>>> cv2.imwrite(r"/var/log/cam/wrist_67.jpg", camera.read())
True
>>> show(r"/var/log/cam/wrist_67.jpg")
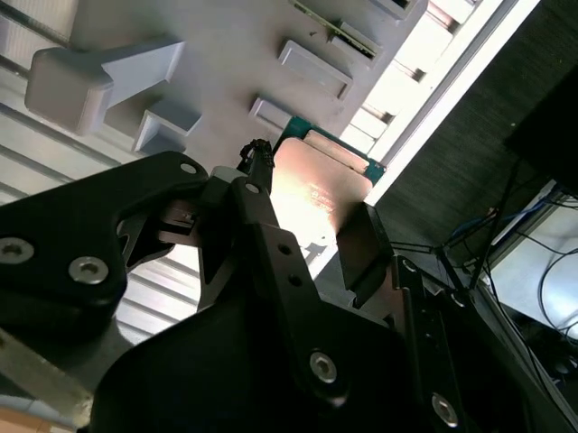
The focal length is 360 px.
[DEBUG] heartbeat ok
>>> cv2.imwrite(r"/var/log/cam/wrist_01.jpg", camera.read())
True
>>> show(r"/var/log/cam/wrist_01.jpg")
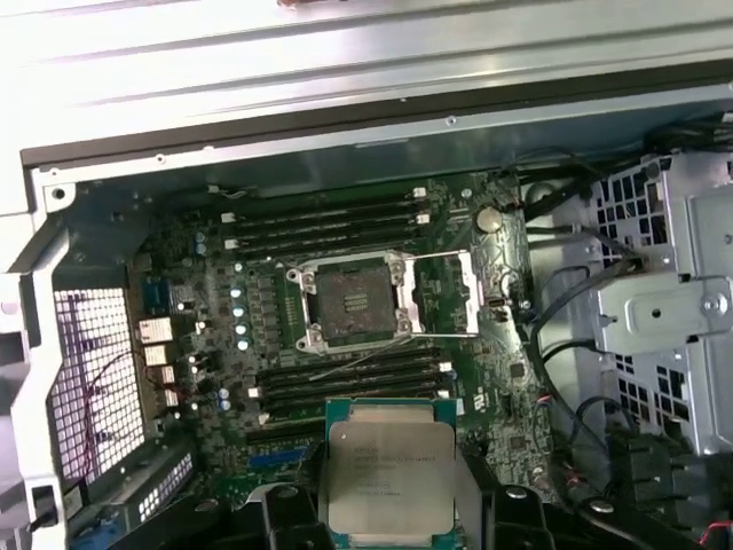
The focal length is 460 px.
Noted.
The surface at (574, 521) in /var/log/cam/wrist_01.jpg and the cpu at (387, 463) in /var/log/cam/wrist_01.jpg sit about 63 mm from each other.
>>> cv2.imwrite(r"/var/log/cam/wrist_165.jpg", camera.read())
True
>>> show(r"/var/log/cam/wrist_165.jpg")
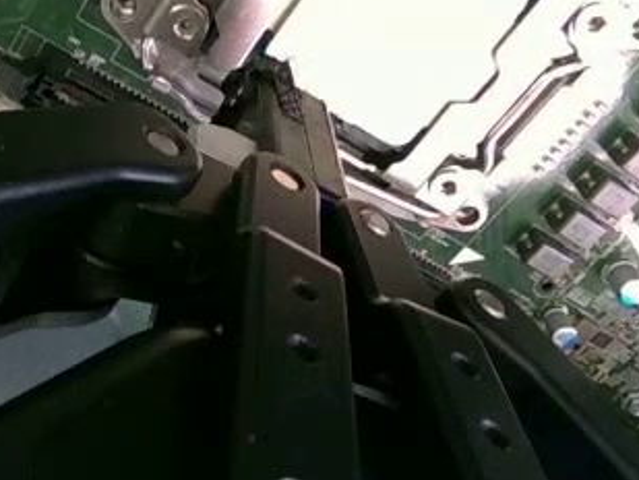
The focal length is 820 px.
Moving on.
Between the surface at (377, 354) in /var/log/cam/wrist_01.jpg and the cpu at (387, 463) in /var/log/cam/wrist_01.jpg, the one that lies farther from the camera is the surface at (377, 354) in /var/log/cam/wrist_01.jpg.
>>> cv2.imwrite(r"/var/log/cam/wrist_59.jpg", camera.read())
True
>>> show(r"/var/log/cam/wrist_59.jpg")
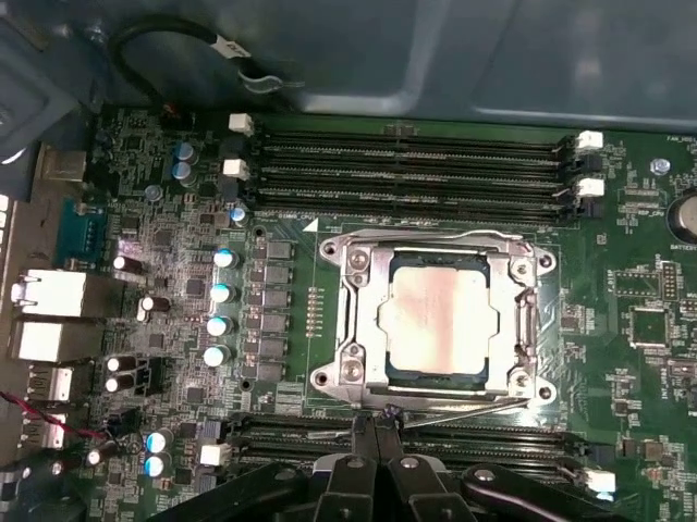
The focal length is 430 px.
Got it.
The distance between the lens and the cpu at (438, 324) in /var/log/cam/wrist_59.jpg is 179 mm.
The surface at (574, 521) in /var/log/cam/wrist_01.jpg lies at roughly 105 mm from the camera.
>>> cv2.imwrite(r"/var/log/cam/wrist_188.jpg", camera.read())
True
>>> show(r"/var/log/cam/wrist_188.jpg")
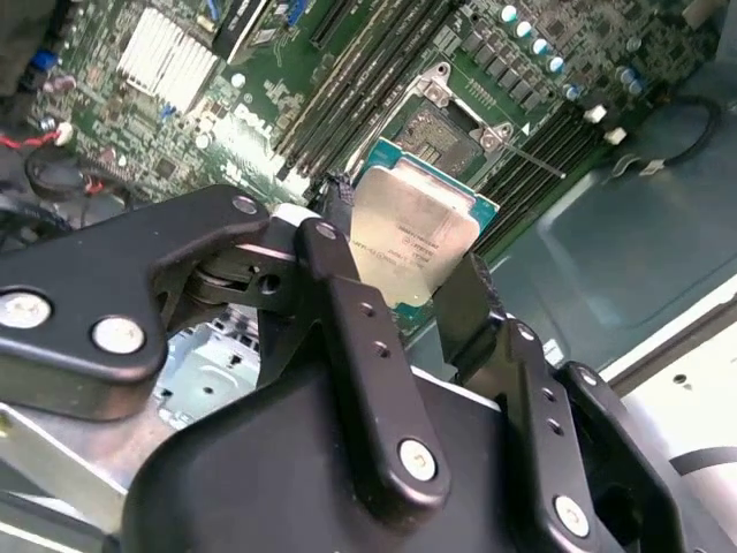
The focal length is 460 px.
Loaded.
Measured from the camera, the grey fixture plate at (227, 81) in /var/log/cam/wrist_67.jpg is 280 mm away.
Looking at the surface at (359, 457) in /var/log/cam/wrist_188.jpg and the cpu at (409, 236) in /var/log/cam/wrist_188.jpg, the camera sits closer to the surface at (359, 457) in /var/log/cam/wrist_188.jpg.
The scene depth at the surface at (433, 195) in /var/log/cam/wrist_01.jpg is 365 mm.
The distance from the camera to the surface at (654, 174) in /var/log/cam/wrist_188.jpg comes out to 259 mm.
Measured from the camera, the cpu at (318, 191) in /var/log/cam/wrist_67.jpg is 156 mm away.
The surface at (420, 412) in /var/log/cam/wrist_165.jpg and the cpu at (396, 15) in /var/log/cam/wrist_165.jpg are 96 mm apart.
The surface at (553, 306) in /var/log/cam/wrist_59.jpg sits 187 mm from the camera.
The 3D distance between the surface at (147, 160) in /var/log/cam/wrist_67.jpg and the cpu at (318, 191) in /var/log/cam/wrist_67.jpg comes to 75 mm.
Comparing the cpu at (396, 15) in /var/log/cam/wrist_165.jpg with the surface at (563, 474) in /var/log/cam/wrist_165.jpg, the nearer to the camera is the surface at (563, 474) in /var/log/cam/wrist_165.jpg.
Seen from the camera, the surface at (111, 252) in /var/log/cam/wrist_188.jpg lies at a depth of 76 mm.
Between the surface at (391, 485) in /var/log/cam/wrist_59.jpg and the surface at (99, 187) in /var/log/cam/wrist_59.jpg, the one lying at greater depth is the surface at (99, 187) in /var/log/cam/wrist_59.jpg.
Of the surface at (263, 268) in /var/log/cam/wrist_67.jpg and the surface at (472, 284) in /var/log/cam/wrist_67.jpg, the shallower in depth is the surface at (263, 268) in /var/log/cam/wrist_67.jpg.
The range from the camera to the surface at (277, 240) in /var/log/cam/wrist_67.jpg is 91 mm.
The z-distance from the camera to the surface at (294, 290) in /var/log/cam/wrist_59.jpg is 190 mm.
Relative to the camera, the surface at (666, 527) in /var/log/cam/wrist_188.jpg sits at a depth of 82 mm.
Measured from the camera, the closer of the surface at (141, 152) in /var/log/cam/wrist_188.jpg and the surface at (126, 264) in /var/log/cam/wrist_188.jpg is the surface at (126, 264) in /var/log/cam/wrist_188.jpg.
